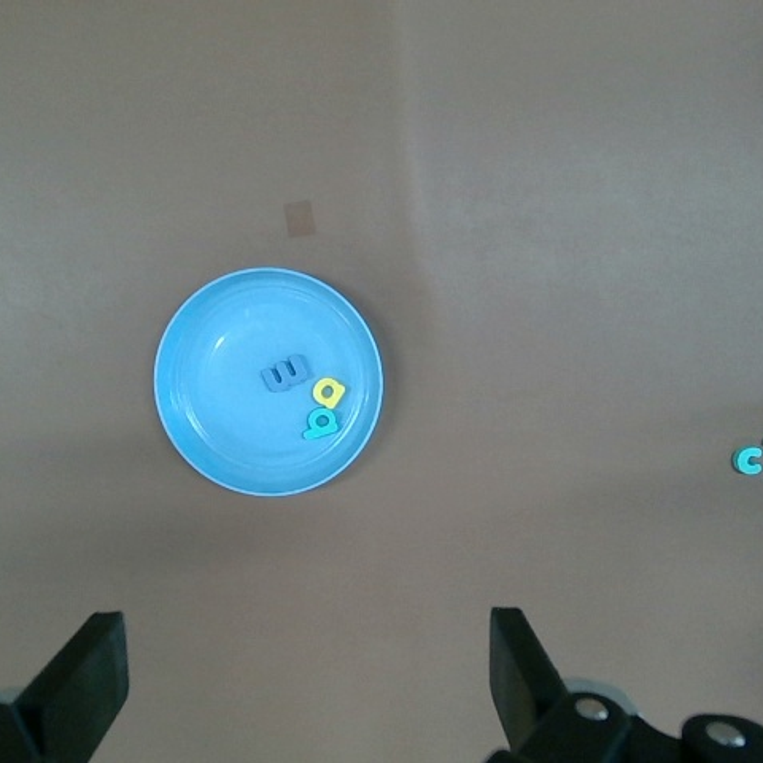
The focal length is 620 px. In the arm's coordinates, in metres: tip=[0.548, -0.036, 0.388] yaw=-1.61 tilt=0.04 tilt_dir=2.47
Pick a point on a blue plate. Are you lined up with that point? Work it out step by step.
Blue plate: pixel (212, 429)
Spot straight below the gripper: (349, 405)
Error right in the picture ≈ -0.124 m
Error up in the picture ≈ -0.021 m
Picture right, in the arm's axes = (cos(yaw), sin(yaw)) = (cos(-1.61), sin(-1.61)) = (-0.039, -0.999)
Picture up, in the arm's axes = (-sin(yaw), cos(yaw)) = (0.999, -0.039)
Move = error right × picture right + error up × picture up = -0.124 × (-0.039, -0.999) + (-0.021) × (0.999, -0.039) = (-0.016, 0.125) m
New position = tip + move = (0.548, -0.036) + (-0.016, 0.125) = (0.532, 0.089) m
Distance to move = √((-0.016)² + 0.125²) = 0.126 m
Lined up (within 0.02 m)? 0.126 ≥ 0.02, so no
